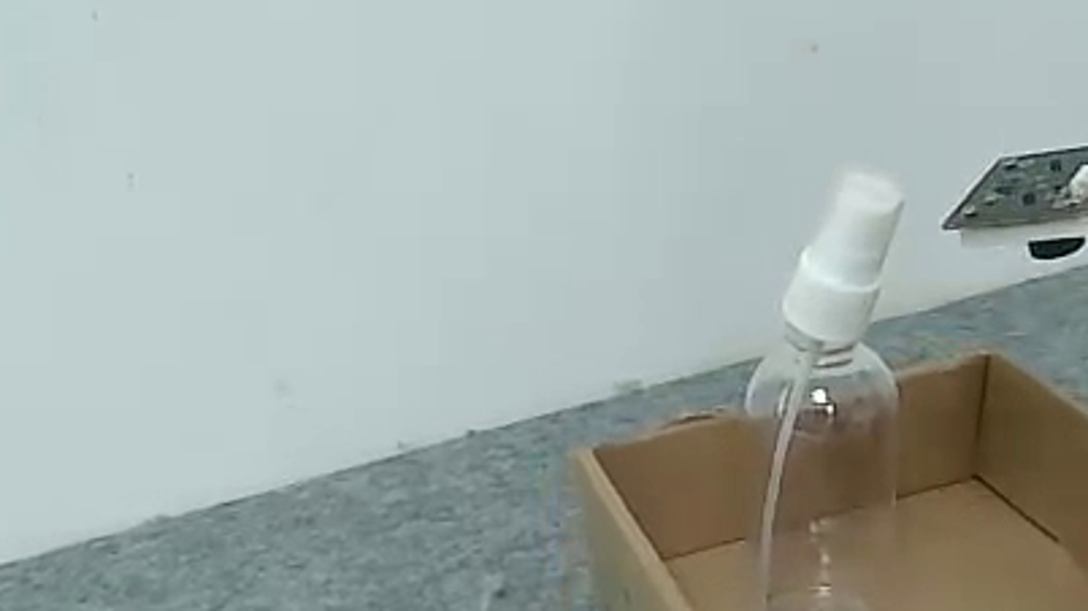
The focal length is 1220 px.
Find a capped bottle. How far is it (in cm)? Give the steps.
Location: (824, 412)
Edge pixels: (745, 411), (896, 414)
Span in the image = √((896 − 745)² + (414 − 411)²) = 151 px
True span ≈ 4.1 cm
Distance from the camera = focal length × true span / span in the image = 1220 × 4.1 / 151 = 33.1 cm
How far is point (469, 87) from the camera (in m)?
0.46
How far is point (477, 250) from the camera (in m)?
0.48
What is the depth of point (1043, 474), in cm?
41.0
